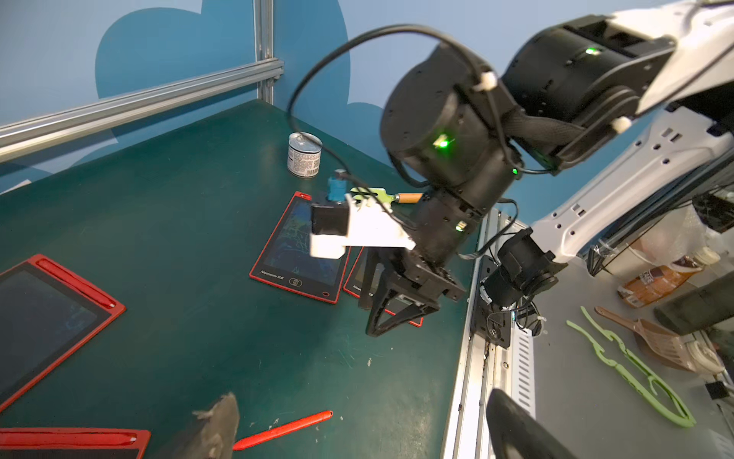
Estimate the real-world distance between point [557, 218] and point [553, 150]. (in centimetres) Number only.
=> 26.8
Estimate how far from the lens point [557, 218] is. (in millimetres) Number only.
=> 394
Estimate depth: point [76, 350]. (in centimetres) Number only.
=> 28.5
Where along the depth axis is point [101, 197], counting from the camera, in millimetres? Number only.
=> 412
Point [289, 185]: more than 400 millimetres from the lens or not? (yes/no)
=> Yes
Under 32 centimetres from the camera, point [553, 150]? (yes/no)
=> Yes
